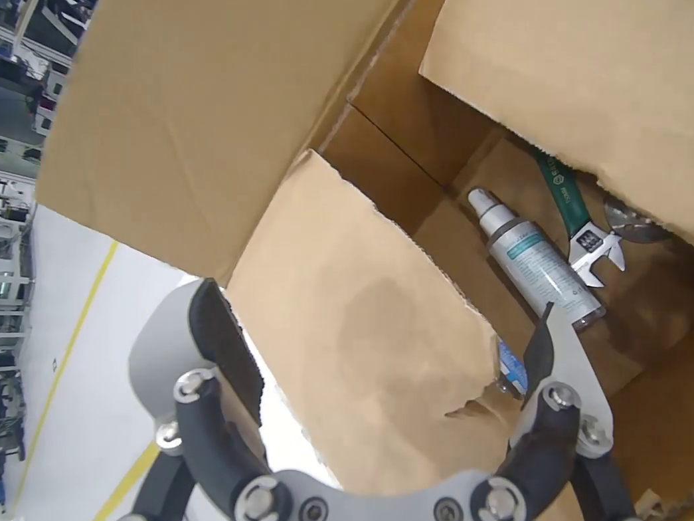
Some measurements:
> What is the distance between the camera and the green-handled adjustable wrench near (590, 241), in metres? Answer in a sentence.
The camera is separated from the green-handled adjustable wrench near (590, 241) by 0.246 m.
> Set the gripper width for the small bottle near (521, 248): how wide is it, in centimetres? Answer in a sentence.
The true width of the small bottle near (521, 248) is 4.1 cm.
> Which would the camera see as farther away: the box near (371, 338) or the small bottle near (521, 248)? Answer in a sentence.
In this photo, of the box near (371, 338) and the small bottle near (521, 248), the more distant one is the small bottle.
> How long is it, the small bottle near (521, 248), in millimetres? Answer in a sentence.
The real-world length of the small bottle near (521, 248) comes to approximately 147 mm.
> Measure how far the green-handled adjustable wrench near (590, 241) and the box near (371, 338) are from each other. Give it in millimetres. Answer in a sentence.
The direct distance between the green-handled adjustable wrench near (590, 241) and the box near (371, 338) works out to 201 mm.
